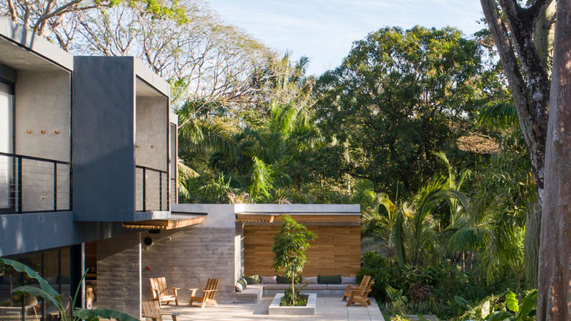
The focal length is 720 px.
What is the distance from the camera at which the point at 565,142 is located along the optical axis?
9039mm

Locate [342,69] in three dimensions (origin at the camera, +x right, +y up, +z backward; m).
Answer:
(2.21, 3.50, -27.62)

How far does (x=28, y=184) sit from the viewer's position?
1344 centimetres

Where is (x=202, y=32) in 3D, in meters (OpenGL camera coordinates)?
(-4.05, 6.30, -36.09)

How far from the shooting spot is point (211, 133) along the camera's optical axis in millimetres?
32415

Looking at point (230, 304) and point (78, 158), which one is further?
point (230, 304)

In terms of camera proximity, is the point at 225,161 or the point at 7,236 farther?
the point at 225,161

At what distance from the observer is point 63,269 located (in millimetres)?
14857

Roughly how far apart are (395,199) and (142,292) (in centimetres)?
1059

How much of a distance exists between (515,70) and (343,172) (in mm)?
18649

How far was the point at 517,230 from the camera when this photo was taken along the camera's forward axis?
1776 centimetres

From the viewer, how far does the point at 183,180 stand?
28848mm

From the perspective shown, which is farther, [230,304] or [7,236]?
[230,304]

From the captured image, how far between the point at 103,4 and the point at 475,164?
14.3 meters

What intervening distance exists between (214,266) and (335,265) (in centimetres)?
506

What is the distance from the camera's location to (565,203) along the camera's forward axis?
29.6 ft

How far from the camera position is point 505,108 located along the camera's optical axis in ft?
51.7

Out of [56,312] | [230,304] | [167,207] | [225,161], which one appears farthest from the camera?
[225,161]

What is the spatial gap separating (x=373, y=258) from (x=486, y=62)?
8581 millimetres

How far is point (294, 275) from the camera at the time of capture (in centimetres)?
1990

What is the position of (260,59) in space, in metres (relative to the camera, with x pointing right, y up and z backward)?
(-1.29, 5.39, -38.81)

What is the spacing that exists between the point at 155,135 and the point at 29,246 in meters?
6.27

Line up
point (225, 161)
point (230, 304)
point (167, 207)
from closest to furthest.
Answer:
point (167, 207), point (230, 304), point (225, 161)
